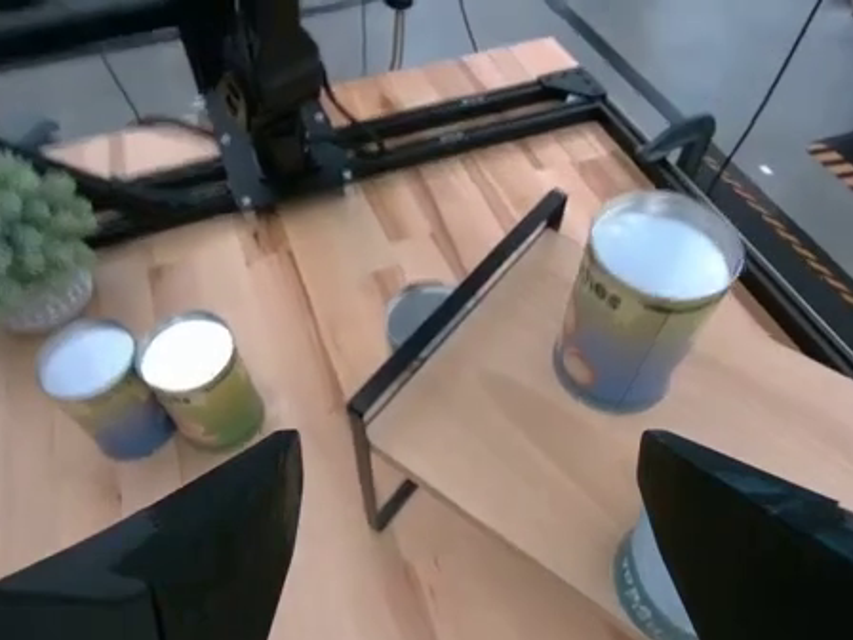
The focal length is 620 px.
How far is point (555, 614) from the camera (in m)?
0.416
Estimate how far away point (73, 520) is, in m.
0.455
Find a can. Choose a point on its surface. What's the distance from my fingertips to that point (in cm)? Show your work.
Where the fingertips would meet: at (481, 451), depth ~ 10.9 cm
Can: at (86, 355), depth ~ 42.5 cm
Ahead = object depth - fingertip depth = 42.5 - 10.9 = 31.6 cm
Right of the fingertips ~ -24.2 cm
Down from the fingertips ~ -1.2 cm
Distance = sqrt(ahead**2 + right**2 + down**2) = sqrt(31.6**2 + (-24.2)**2 + (-1.2)**2) = 39.8 cm
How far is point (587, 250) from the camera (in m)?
0.286
